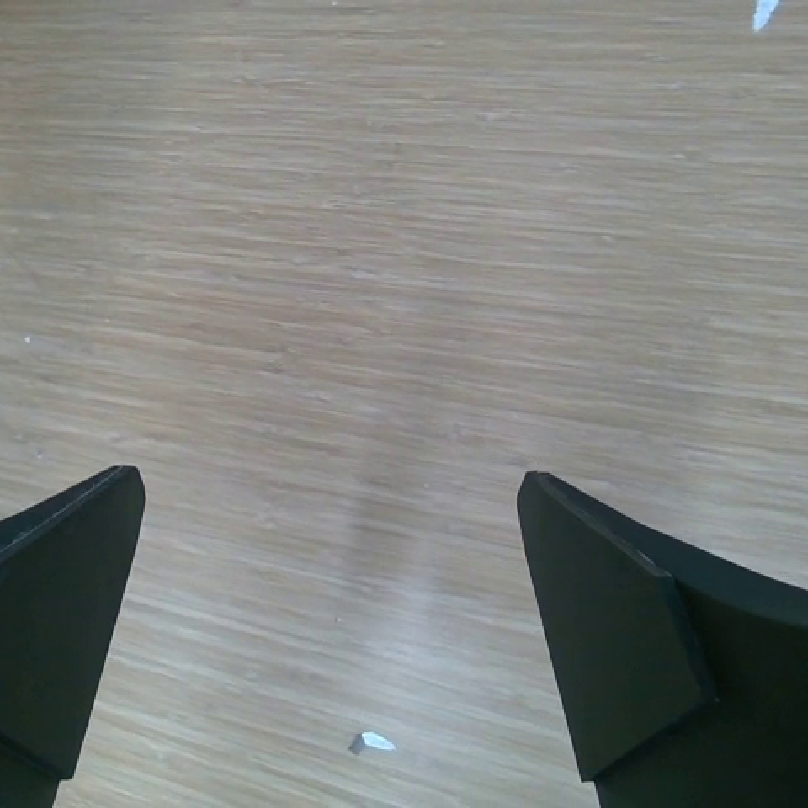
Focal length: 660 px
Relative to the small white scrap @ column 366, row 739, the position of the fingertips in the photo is higher.
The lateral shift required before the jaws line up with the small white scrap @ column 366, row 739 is 1.7 centimetres to the right.
